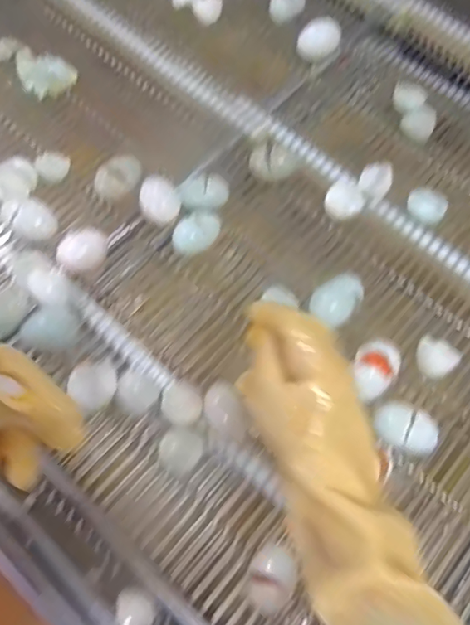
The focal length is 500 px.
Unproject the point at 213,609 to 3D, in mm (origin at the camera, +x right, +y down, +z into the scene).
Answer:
(-19, 261, 436)

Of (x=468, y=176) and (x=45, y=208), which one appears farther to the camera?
(x=468, y=176)

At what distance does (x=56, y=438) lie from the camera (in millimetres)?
350

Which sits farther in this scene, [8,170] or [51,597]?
[8,170]

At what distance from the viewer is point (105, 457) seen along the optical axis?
0.479m

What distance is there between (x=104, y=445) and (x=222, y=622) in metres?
0.188

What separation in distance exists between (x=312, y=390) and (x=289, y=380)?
1.8 centimetres

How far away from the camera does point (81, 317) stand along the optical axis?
538 mm

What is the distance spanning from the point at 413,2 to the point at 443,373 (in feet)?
1.907

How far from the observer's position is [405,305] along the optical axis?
56.3 centimetres

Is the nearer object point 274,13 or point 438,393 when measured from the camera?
point 438,393

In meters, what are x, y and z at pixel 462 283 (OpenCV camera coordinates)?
(0.263, -0.034, 0.575)

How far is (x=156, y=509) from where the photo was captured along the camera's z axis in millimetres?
467

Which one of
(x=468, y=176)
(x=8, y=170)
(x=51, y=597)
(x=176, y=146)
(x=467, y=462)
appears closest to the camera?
(x=51, y=597)

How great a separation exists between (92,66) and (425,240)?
2.228ft

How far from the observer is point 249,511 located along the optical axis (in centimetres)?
46.9

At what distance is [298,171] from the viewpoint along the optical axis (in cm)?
60.3

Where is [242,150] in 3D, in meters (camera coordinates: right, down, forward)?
(0.010, -0.209, 0.638)

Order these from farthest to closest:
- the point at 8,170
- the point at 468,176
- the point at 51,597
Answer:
1. the point at 468,176
2. the point at 8,170
3. the point at 51,597

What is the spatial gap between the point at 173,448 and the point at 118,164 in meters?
0.325

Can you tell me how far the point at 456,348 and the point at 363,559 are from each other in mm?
316

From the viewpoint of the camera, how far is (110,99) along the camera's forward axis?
0.954m

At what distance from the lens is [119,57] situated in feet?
2.990
